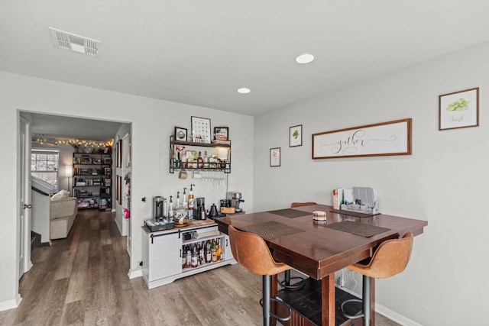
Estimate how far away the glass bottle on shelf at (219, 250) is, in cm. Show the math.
Endpoints: (218, 239), (220, 259)
Real size ≈ 29.8 cm
Apparent size = √((220 - 218)² + (259 - 239)²) = 20 px
Focal length ≈ 230 px
Distance from the camera = focal length × real size / apparent size = 230 × 29.8 / 20 = 342.7 cm
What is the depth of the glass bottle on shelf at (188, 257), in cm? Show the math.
Endpoints: (188, 248), (188, 267)
Real size ≈ 25.0 cm
Apparent size = 267 - 248 = 19 px
Distance from the camera = focal length × real size / apparent size = 230 × 25.0 / 19 = 302.6 cm
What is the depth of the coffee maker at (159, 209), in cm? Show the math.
Endpoints: (159, 195), (158, 220)
Real size ≈ 32.6 cm
Apparent size = √((159 - 158)² + (220 - 195)²) = 25 px
Distance from the camera = focal length × real size / apparent size = 230 × 32.6 / 25 = 299.9 cm
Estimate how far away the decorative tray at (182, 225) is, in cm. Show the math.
Endpoints: (174, 225), (191, 224)
Real size ≈ 22.2 cm
Apparent size = √((191 - 174)² + (225 - 224)²) = 17 px
Distance from the camera = focal length × real size / apparent size = 230 × 22.2 / 17 = 300.4 cm
